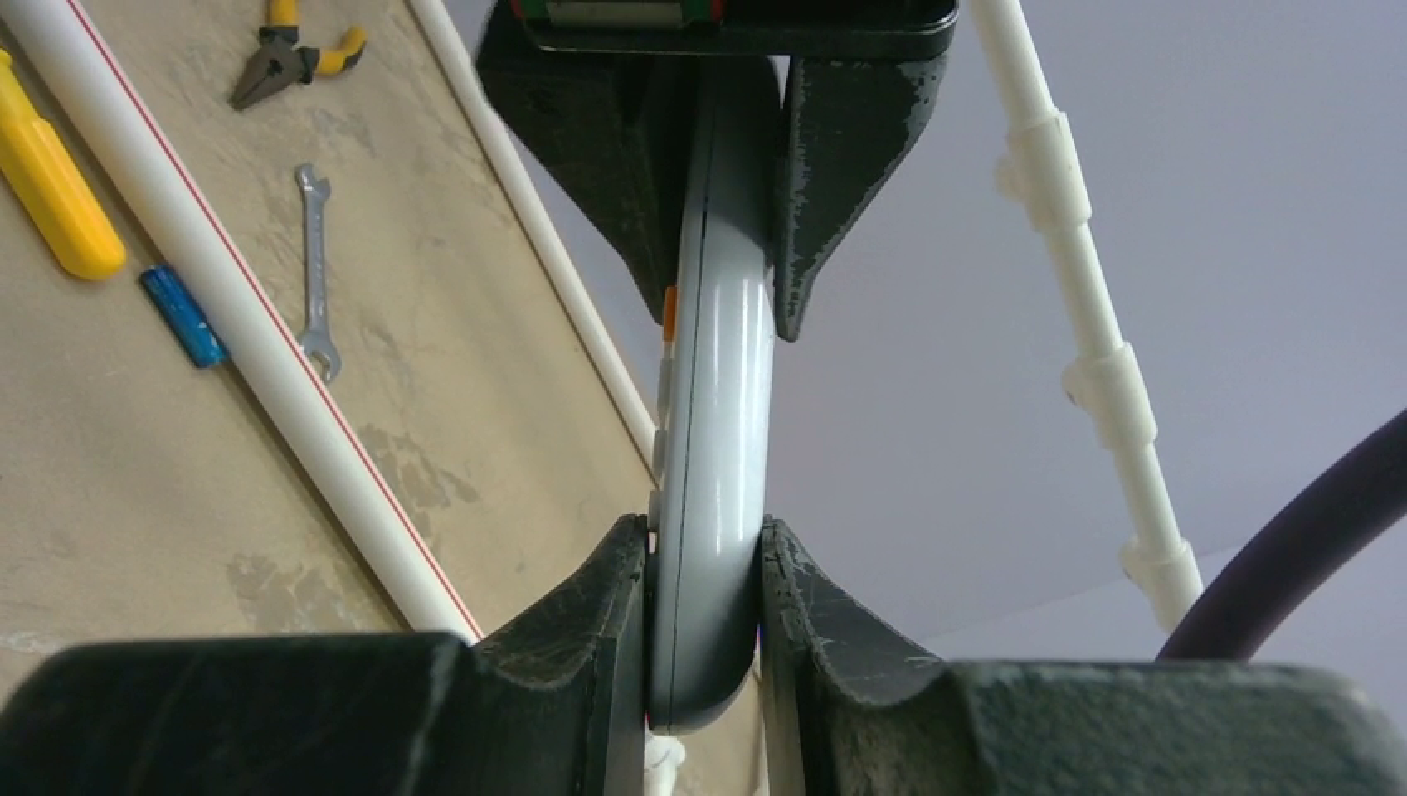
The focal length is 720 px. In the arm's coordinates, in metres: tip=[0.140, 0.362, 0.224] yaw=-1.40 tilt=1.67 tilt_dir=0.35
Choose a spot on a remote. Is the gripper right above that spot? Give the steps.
Remote: at (712, 415)
Where the gripper would land: (52, 783)
Gap right in the image ≈ -0.029 m, after correcting for the viewing angle (in raw pixels, the point is right of the landing spot)
Gap up in the image ≈ -0.003 m
Image right, in the arm's axes = (cos(yaw), sin(yaw)) = (cos(-1.40), sin(-1.40)) = (0.170, -0.985)
Image up, in the arm's axes = (-sin(yaw), cos(yaw)) = (0.985, 0.170)
Move = gap right × image right + gap up × image up = -0.029 × (0.170, -0.985) + (-0.003) × (0.985, 0.170) = (-0.008, 0.028) m
New position = tip + move = (0.140, 0.362) + (-0.008, 0.028) = (0.132, 0.390) m
Distance to move = √((-0.008)² + 0.028²) = 0.029 m
Lined up (within 0.02 m)? 0.029 ≥ 0.02, so no
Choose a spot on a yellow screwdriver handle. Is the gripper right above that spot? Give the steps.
Yellow screwdriver handle: at (48, 191)
Where the gripper would land: (52, 783)
Gap right in the image ≈ -0.131 m
Gap up in the image ≈ 0.143 m
Image right, in the arm's axes = (cos(yaw), sin(yaw)) = (cos(-1.40), sin(-1.40)) = (0.170, -0.985)
Image up, in the arm's axes = (-sin(yaw), cos(yaw)) = (0.985, 0.170)
Move = gap right × image right + gap up × image up = -0.131 × (0.170, -0.985) + 0.143 × (0.985, 0.170) = (0.119, 0.153) m
New position = tip + move = (0.140, 0.362) + (0.119, 0.153) = (0.259, 0.515) m
Distance to move = √(0.119² + 0.153²) = 0.194 m
Lined up (within 0.02 m)? 0.194 ≥ 0.02, so no
